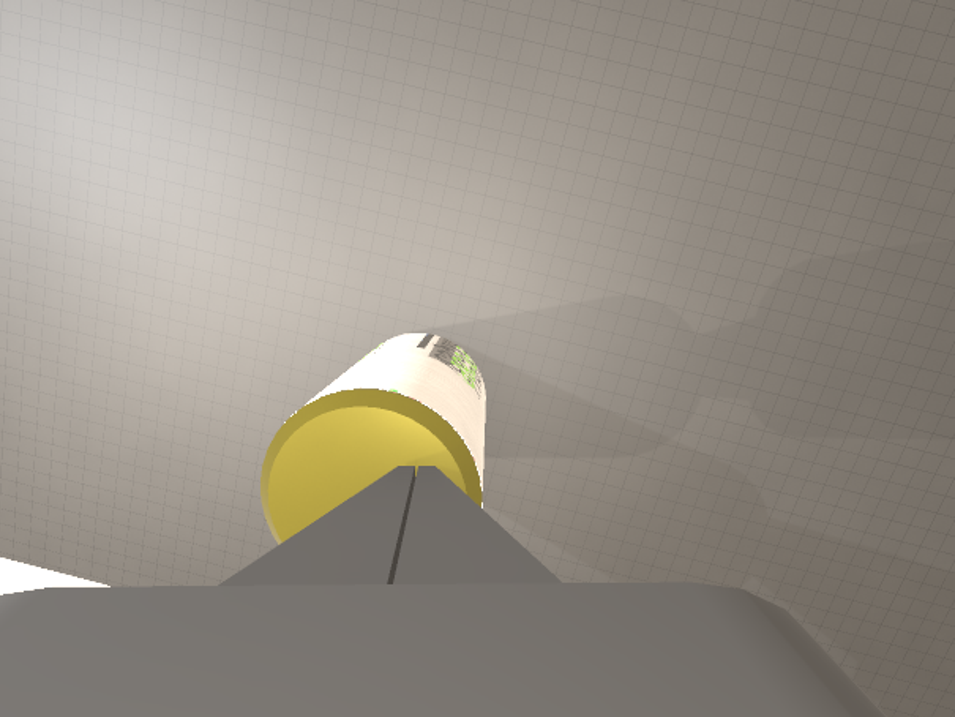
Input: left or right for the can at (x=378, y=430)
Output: The can at (x=378, y=430)? left.
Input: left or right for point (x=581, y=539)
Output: Point (x=581, y=539)? right.
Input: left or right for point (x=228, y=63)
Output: Point (x=228, y=63)? left.
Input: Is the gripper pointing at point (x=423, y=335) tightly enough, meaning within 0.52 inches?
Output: Nope
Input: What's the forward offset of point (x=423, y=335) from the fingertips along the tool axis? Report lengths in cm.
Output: It's 11.1 centimeters.
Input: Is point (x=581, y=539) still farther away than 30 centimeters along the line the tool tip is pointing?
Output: Nope
